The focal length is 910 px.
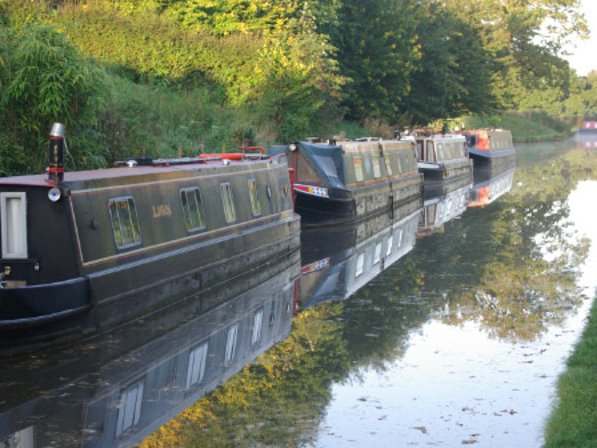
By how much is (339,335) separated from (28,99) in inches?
292

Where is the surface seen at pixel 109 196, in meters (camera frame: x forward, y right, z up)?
(10.98, -2.29, 0.33)

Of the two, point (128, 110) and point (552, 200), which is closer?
point (128, 110)

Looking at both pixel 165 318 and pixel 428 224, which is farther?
pixel 428 224

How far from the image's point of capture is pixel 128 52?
27368mm

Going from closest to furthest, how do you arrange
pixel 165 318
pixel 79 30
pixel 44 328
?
pixel 44 328 → pixel 165 318 → pixel 79 30

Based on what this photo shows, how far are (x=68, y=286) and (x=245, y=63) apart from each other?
2025 centimetres

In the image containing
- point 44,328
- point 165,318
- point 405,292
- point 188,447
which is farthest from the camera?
point 405,292

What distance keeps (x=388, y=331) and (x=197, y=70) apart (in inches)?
733

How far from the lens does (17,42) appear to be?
16.1m

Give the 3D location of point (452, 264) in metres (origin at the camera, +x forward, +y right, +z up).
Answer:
(16.65, 2.78, -0.74)

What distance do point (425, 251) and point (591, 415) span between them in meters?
11.7

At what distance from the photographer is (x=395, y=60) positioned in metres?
41.1

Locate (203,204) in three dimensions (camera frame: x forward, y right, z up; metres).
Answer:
(13.74, -1.44, 0.29)

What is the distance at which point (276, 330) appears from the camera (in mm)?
11411

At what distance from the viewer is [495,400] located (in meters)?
8.35

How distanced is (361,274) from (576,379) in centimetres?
771

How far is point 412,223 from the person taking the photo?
24.1 m

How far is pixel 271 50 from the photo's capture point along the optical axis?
2961 centimetres

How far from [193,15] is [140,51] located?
365cm

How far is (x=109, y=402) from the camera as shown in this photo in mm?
8127

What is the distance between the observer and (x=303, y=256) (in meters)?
17.9

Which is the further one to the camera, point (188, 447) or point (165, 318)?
point (165, 318)
